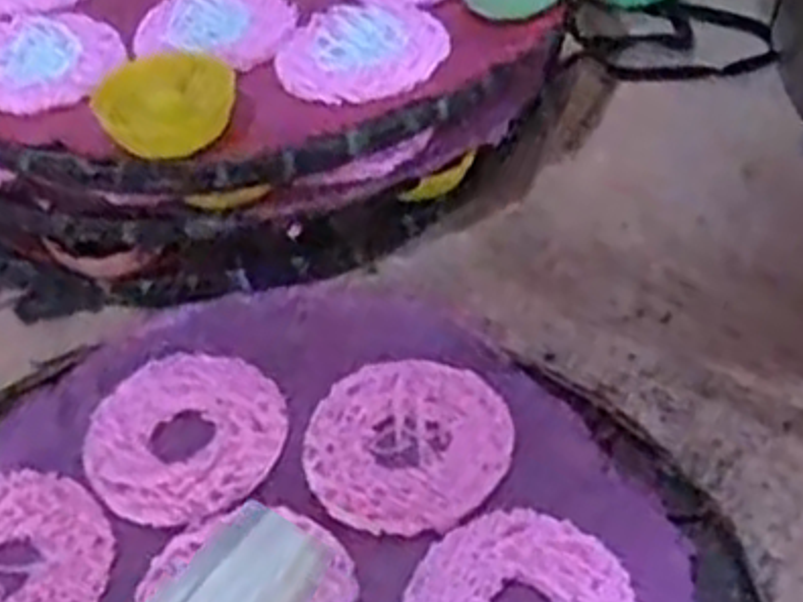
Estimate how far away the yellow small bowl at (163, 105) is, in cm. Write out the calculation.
Edge pixels: (90, 103), (235, 103)
True size ≈ 6.5 cm
Size in pixels = 235 - 90 = 145 px
Focal length ≈ 1300 px
Distance = focal length · true size / size in pixels = 1300 · 6.5 / 145 = 58.3 cm
